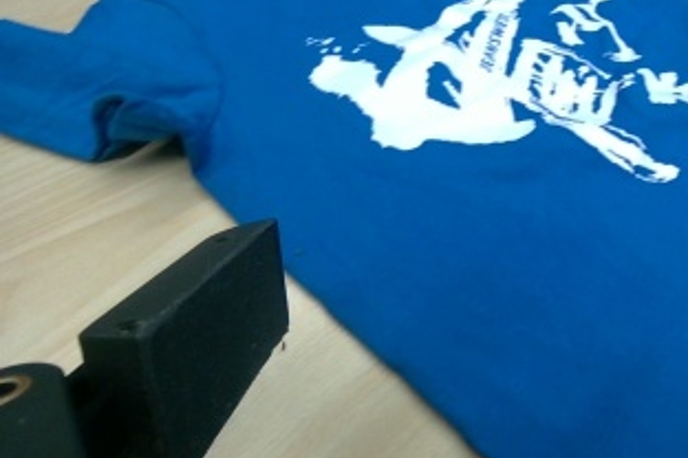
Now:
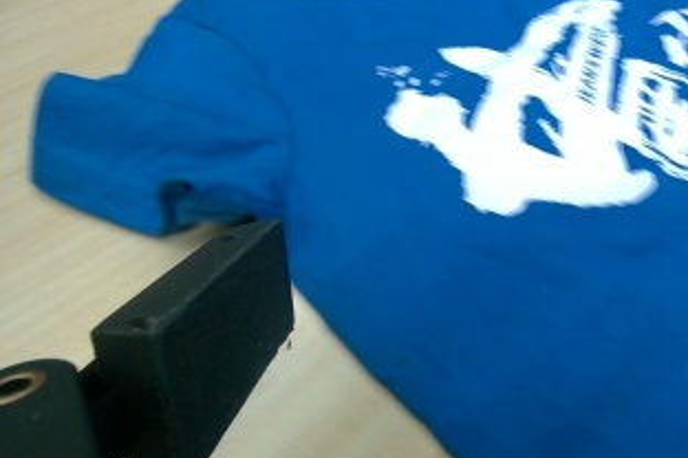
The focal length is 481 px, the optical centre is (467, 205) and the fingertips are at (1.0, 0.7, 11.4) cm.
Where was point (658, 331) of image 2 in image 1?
[525, 236]
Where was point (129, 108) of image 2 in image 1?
[72, 57]
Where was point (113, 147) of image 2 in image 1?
[53, 86]
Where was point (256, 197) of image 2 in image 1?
[185, 131]
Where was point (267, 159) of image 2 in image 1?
[198, 102]
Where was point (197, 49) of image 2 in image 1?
[141, 16]
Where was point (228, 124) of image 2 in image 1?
[163, 73]
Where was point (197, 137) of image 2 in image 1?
[134, 82]
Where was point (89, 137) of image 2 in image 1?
[30, 76]
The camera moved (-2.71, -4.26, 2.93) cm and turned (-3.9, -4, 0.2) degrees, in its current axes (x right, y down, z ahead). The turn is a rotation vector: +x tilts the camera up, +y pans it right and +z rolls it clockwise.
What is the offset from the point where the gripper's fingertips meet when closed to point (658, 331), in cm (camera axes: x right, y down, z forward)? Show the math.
Match in image 1: (525, 236)
Lens distortion: small
Corrected for the turn = (525, 236) rotated by (3.9, 4, -0.2) degrees = (559, 203)
Shift in y = 203 − 331 = -128 px
Pixels from centre = 203 − 205 = -2 px
Depth = (focal length × move down − pixels from centre × move ahead) ÷ shift = (481 × (-4.26) − (-2) × 2.93) ÷ (-128) = (-2049.06 − (-5.86)) ÷ (-128) = -2043.2 ÷ (-128) = 16.0 cm
Right of the camera = (x − centre x) × depth ÷ focal length = (658 − 467) × 16.0 ÷ 481 = 6.4 cm
Down from the camera = (y − centre y) × depth ÷ focal length = (331 − 205) × 16.0 ÷ 481 = 4.2 cm
Offset = (right, down, depth) − fingertips = (6.4, 4.2, 16.0) − (1.0, 0.7, 11.4) = (5.4, 3.5, 4.6) cm
Between the fingers? no
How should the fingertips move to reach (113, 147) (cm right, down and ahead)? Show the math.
Match in image 1: (53, 86)
Lens distortion: small
Corrected for the turn = (53, 86) rotated by (3.9, 4, -0.2) degrees = (101, 60)
Shift in y = 60 − 147 = -87 px
Pixels from centre = 60 − 205 = -145 px
Depth = (focal length × move down − pixels from centre × move ahead) ÷ shift = (481 × (-4.26) − (-145) × 2.93) ÷ (-87) = (-2049.06 − (-424.85)) ÷ (-87) = -1624.21 ÷ (-87) = 18.7 cm
Right of the camera ≈ -14.0 cm
Down from the camera ≈ -2.3 cm
Offset = (right, down, depth) − fingertips = (-14.0, -2.3, 18.7) − (1.0, 0.7, 11.4) = (-15.0, -3.0, 7.3) cm
Between the fingers? no
